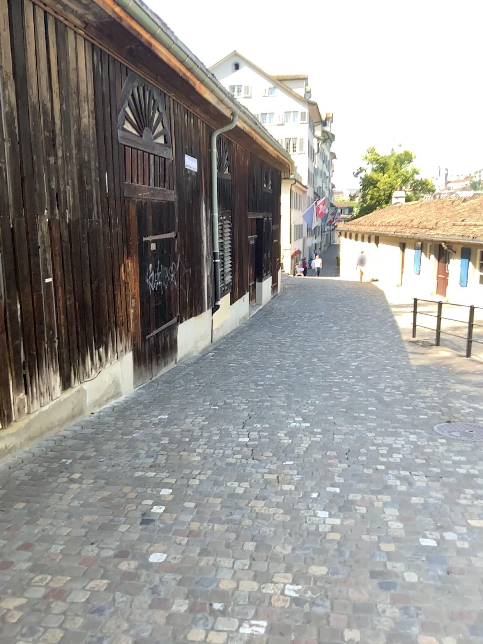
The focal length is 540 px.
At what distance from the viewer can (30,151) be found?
4.71 metres

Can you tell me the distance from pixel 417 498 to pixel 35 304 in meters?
3.55

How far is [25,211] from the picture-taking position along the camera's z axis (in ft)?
15.2

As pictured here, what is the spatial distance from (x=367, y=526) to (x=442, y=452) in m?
1.72

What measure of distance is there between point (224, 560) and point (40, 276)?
3127mm

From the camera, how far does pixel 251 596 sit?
258cm

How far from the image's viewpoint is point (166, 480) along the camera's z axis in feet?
13.3

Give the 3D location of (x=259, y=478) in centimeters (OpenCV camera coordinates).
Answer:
(13, 122, 414)

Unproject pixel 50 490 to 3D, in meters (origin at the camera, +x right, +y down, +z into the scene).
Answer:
(-1.38, 1.23, 3.86)

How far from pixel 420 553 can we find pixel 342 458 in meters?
1.60

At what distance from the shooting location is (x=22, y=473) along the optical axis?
13.8ft

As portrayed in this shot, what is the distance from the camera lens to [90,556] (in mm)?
2945

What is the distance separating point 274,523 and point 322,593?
31.8 inches

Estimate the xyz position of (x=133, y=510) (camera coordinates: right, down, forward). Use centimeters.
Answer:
(-72, 126, 353)

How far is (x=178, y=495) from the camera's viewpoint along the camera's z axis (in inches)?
149

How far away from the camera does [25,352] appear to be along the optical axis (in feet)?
15.4

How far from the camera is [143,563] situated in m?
2.87
